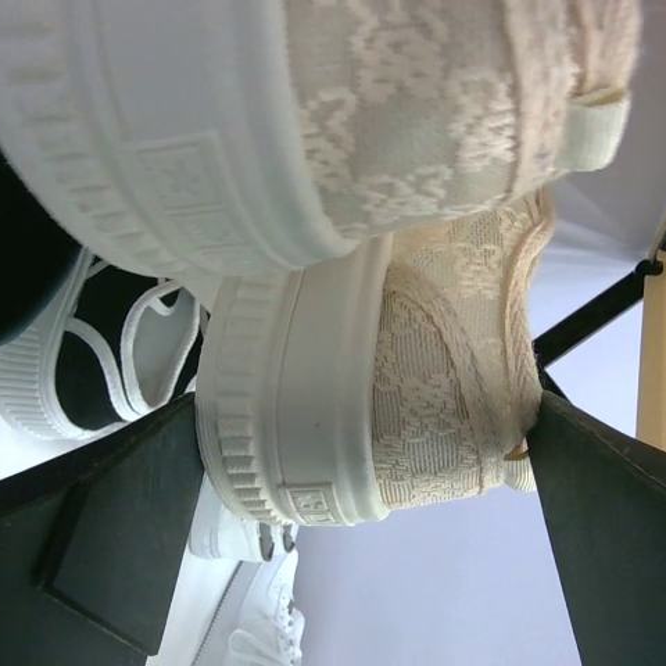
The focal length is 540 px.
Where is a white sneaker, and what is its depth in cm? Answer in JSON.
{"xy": [231, 138], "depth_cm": 7.1}
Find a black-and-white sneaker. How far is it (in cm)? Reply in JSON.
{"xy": [110, 353], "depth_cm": 29.9}
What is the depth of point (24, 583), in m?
0.07
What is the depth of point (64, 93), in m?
0.07
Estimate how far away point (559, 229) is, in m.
0.50
